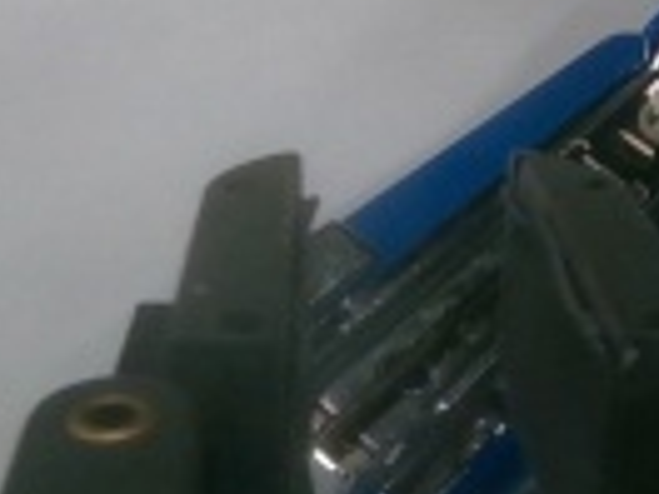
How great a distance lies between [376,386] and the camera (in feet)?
0.360

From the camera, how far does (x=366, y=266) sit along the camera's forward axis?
0.135 metres

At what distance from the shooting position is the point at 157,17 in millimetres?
202

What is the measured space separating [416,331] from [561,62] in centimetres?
11.1

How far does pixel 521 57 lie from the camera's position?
8.33 inches

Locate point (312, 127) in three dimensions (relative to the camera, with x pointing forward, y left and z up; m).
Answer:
(0.191, 0.003, 0.021)

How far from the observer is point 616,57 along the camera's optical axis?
0.183m

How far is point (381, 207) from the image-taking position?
0.161 m

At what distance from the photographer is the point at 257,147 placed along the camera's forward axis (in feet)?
0.608

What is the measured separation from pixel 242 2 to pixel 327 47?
20 mm

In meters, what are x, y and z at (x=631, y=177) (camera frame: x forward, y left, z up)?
(0.151, -0.042, 0.010)

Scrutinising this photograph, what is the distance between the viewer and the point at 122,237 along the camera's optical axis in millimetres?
170

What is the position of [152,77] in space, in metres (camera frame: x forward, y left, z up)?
(0.192, 0.032, 0.031)

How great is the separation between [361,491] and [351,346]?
0.053 feet

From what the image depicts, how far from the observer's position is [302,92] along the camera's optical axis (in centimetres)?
19.6
